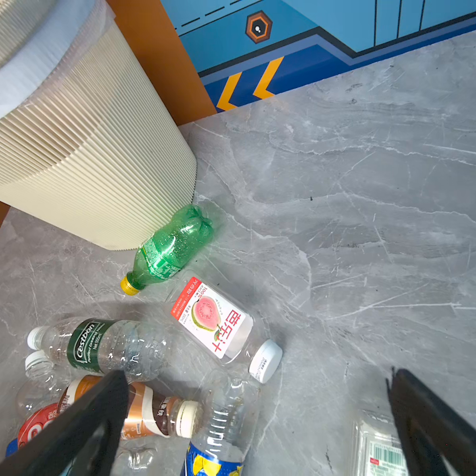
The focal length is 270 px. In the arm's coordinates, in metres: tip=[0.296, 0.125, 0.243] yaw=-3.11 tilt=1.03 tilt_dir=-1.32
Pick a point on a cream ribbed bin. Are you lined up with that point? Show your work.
Cream ribbed bin: at (88, 159)
Spot straight below the gripper: (329, 390)
Offset right in the image ≈ -0.213 m
Offset up in the image ≈ 0.212 m
Image right, in the arm's axes = (cos(yaw), sin(yaw)) = (cos(-3.11), sin(-3.11)) = (-1.000, -0.032)
Image up, in the arm's axes = (-sin(yaw), cos(yaw)) = (0.032, -1.000)
Move = offset right × image right + offset up × image up = -0.213 × (-1.000, -0.032) + 0.212 × (0.032, -1.000) = (0.220, -0.205) m
Goal = tip + move = (0.296, 0.125) + (0.220, -0.205) = (0.516, -0.080) m
Distance to move = √(0.220² + (-0.205)²) = 0.301 m
Lined up (within 0.02 m)? 0.301 ≥ 0.02, so no
